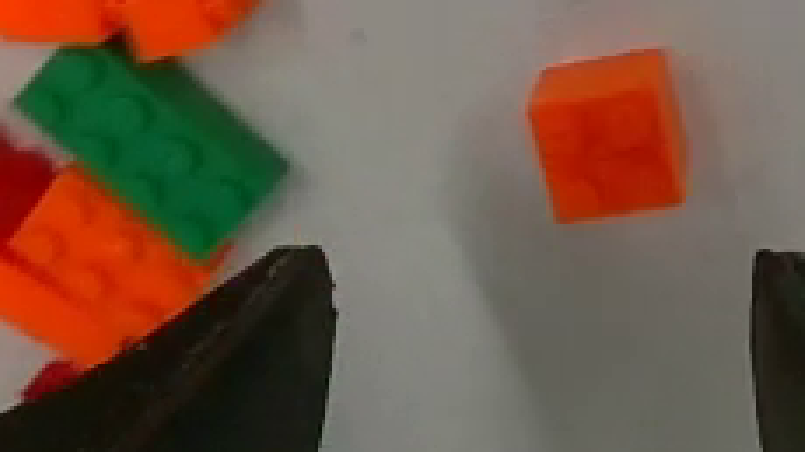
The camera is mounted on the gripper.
Query: Is the width of the green lego at <148, 131> greater than 3 centimeters?
A. Yes B. No
Result: B. No
Query: Should the green lego at <148, 131> be moved right or left so that it lands in the horizontal middle of the photo?
A. left B. right
Result: B. right
